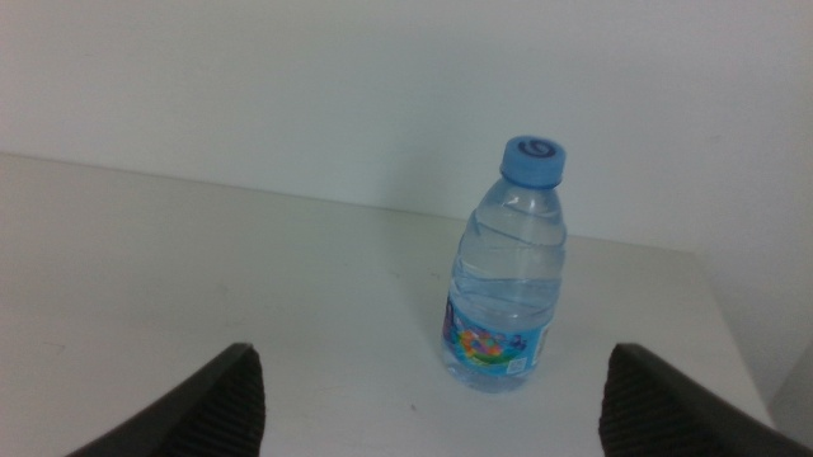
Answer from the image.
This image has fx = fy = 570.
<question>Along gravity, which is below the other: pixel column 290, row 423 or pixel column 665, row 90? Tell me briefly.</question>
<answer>It's pixel column 290, row 423.</answer>
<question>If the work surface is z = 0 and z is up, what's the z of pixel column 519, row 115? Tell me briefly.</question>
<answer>It's 0.111 m up.</answer>
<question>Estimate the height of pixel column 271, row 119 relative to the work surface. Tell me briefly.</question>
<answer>It's 0.076 m up.</answer>
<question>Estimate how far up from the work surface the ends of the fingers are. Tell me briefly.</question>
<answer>The tips are 0.207 m up.</answer>
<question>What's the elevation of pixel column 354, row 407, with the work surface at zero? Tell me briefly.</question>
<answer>Its height is 0.000 m.</answer>
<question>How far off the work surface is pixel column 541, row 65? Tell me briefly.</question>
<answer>Its height is 0.155 m.</answer>
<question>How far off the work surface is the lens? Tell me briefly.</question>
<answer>It's 0.299 m up.</answer>
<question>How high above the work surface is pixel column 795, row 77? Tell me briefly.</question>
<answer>It's 0.172 m up.</answer>
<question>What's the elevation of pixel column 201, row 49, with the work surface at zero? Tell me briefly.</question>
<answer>It's 0.130 m up.</answer>
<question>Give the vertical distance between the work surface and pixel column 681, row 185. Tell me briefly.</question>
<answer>Its height is 0.068 m.</answer>
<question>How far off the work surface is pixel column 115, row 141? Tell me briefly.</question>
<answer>Its height is 0.030 m.</answer>
